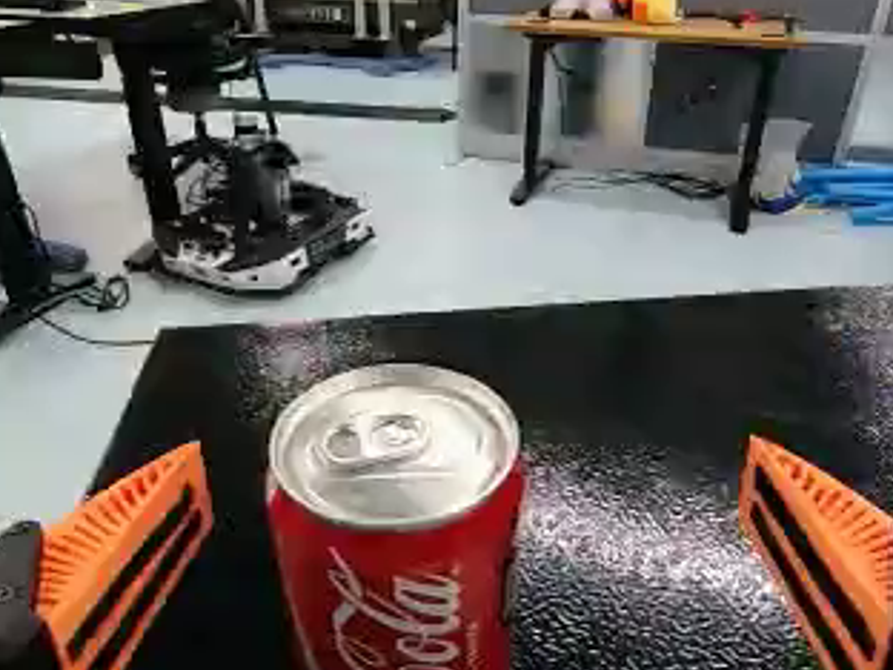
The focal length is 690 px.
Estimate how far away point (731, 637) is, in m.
0.227
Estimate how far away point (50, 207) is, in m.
2.723
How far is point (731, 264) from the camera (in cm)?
237.0
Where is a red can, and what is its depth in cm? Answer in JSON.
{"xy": [393, 456], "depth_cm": 15.7}
